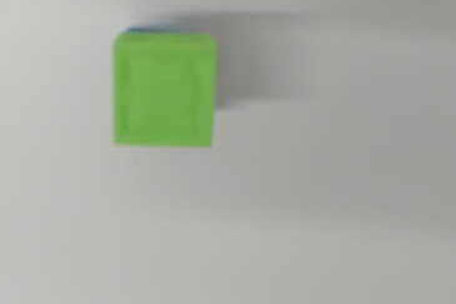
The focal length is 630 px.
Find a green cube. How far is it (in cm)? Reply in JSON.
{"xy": [165, 73], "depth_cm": 32.9}
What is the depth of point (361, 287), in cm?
47.5
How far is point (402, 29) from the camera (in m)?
0.42
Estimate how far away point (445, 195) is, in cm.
45.3
